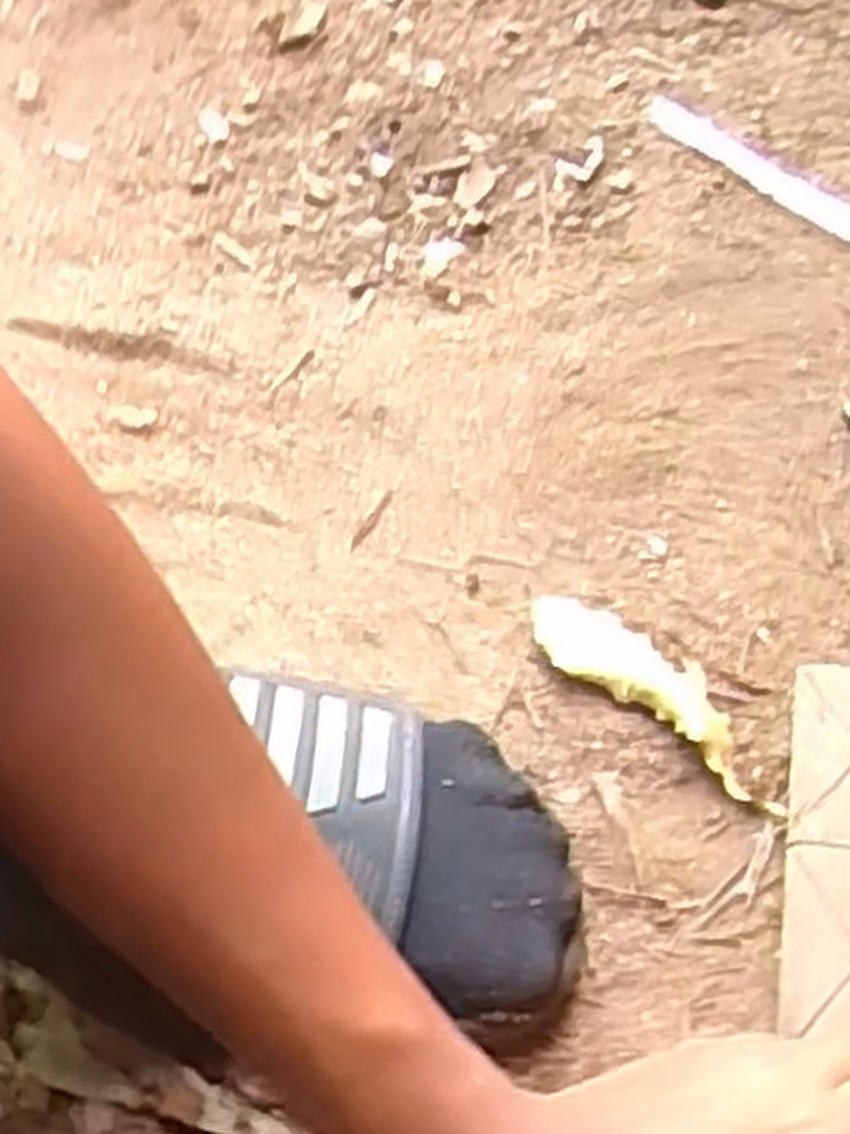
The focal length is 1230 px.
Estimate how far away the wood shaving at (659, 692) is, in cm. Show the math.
Endpoints: (531, 623), (785, 809)
Physical size ≈ 12.1 cm
Size in pixels = √((785 - 531)² + (809 - 623)²) = 315 px
Distance from the camera = focal length × physical size / size in pixels = 1230 × 12.1 / 315 = 47.2 cm
